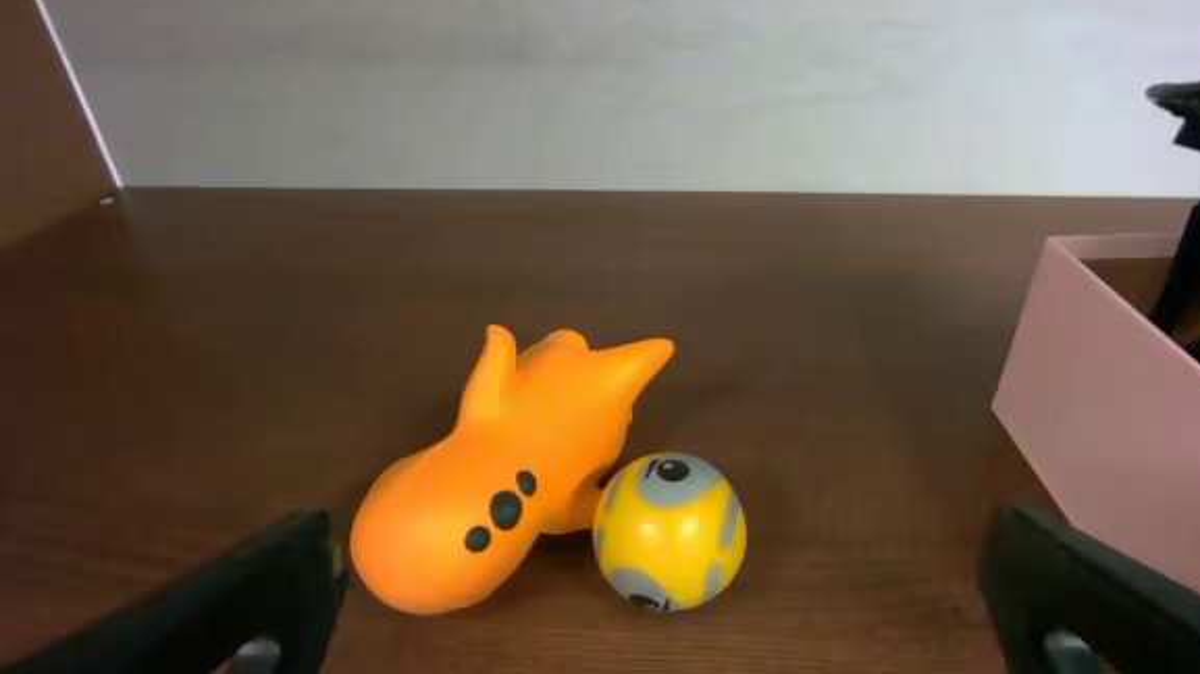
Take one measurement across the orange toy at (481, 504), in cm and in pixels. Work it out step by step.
Actual span ≈ 12.8 cm
Edges: (403, 610), (595, 351)
Span in pixels = √((595 − 403)² + (610 − 351)²) = 322 px
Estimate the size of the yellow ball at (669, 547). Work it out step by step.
Actual span ≈ 5.5 cm
Edges: (669, 454), (669, 610)
Span in pixels = 610 − 454 = 156 px
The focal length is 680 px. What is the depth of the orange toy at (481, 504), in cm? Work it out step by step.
Distance from the camera = focal length × actual span ÷ span in pixels = 680 × 12.8 ÷ 322 = 27.0 cm
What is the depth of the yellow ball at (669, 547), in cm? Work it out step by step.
Distance from the camera = focal length × actual span ÷ span in pixels = 680 × 5.5 ÷ 156 = 24.0 cm
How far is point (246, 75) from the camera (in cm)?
58.2
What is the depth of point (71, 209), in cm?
59.4
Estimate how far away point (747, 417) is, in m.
0.36
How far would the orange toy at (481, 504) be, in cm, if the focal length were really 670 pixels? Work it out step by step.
Distance from the camera = focal length × actual span ÷ span in pixels = 670 × 12.8 ÷ 322 = 26.6 cm
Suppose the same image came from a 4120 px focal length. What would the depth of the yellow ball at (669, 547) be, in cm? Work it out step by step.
Distance from the camera = focal length × actual span ÷ span in pixels = 4120 × 5.5 ÷ 156 = 145.3 cm
